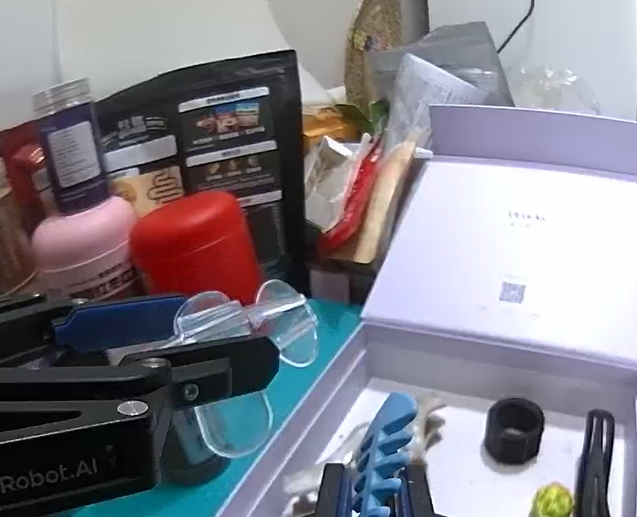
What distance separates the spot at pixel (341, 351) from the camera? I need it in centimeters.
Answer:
35.1 centimeters
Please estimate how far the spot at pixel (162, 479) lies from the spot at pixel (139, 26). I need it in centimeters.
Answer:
50.0 centimeters
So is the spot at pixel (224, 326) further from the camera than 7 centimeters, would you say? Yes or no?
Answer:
yes
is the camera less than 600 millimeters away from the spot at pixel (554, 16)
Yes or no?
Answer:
no
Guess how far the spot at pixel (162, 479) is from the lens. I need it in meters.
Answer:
0.324 meters
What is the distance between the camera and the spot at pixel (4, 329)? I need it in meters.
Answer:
0.149 meters
